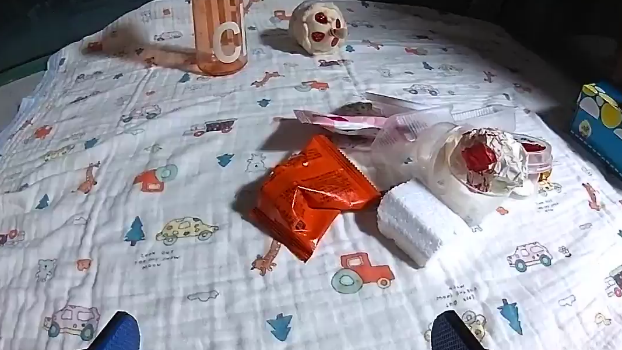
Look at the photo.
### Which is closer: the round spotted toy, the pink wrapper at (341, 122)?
the pink wrapper

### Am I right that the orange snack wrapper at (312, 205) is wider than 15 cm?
no

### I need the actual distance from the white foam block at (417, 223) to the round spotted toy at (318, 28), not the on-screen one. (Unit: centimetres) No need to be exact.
36 cm

